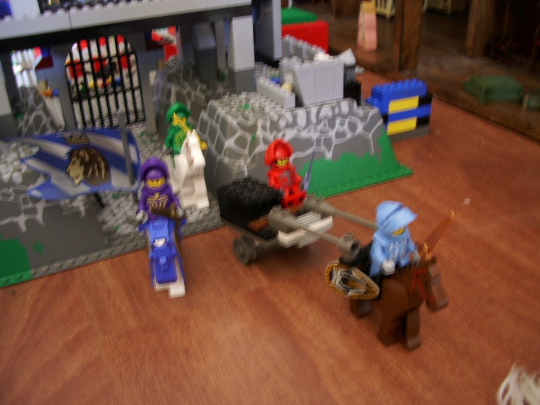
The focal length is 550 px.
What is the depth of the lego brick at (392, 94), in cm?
47.8
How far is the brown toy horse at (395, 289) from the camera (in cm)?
27.1
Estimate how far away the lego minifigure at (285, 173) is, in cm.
34.7
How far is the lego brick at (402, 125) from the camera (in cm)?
49.2
